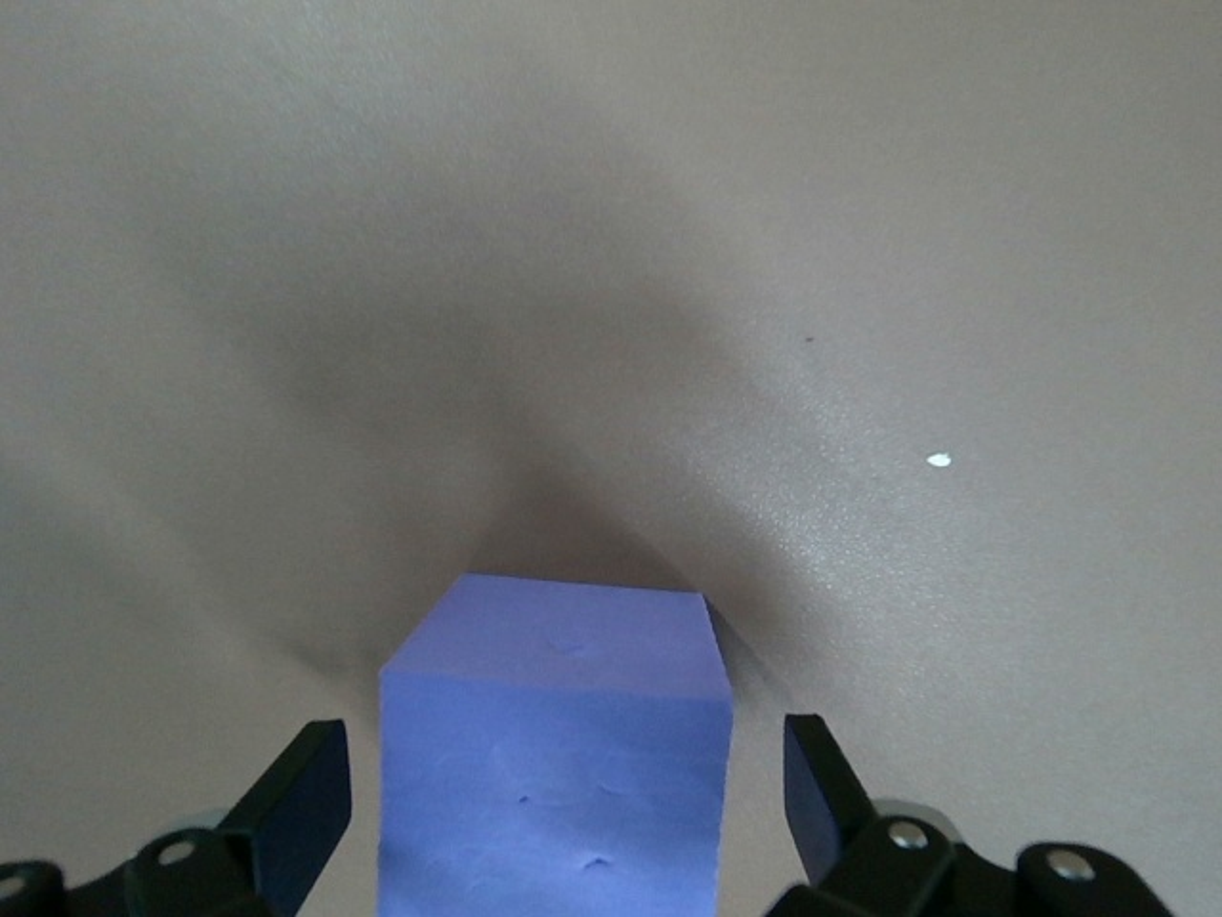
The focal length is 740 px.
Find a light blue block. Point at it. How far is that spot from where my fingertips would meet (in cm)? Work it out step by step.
Where the fingertips would meet: pixel (567, 730), depth ~ 16.4 cm
Light blue block: pixel (558, 715), depth ~ 12.1 cm
Forward = object depth - fingertip depth = 12.1 - 16.4 = -4.3 cm
Right of the fingertips ~ 0.1 cm
Down from the fingertips ~ -1.8 cm
Straight-line distance = sqrt(forward**2 + right**2 + down**2) = sqrt((-4.3)**2 + 0.1**2 + (-1.8)**2) = 4.7 cm
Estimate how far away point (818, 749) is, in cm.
13.3
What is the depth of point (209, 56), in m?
0.166
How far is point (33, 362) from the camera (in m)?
0.175
